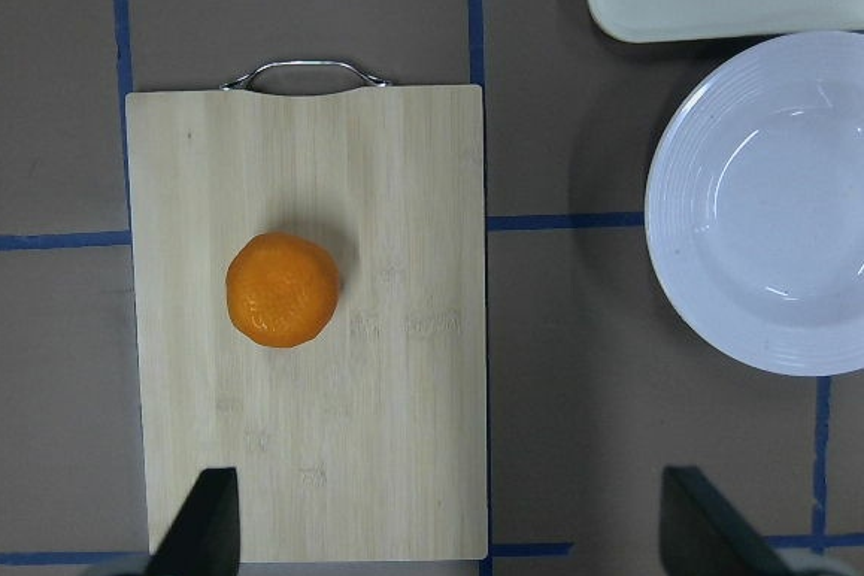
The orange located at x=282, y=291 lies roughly 26.3 centimetres from the fingertips.
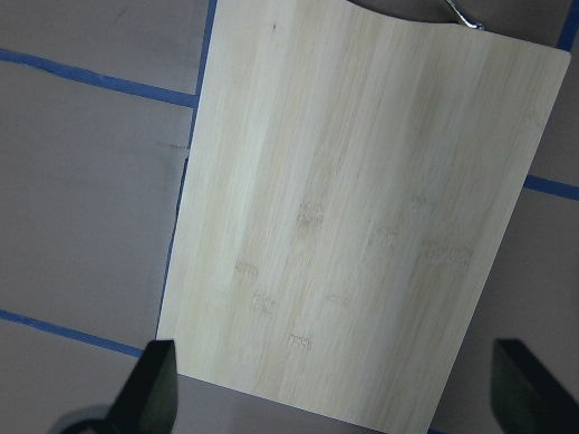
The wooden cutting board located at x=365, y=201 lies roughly 23.3 centimetres from the fingertips.
